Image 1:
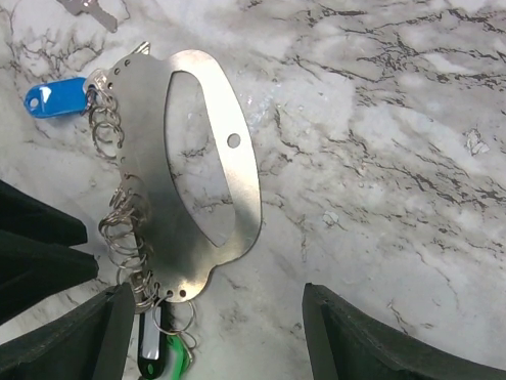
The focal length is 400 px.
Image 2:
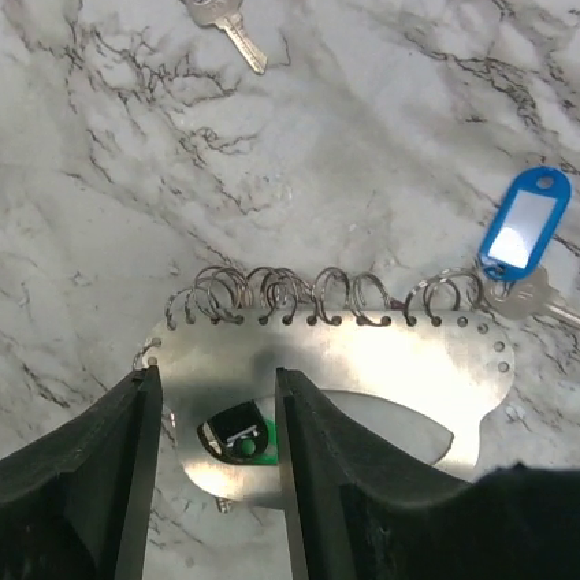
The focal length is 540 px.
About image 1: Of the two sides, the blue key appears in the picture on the left.
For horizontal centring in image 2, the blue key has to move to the left.
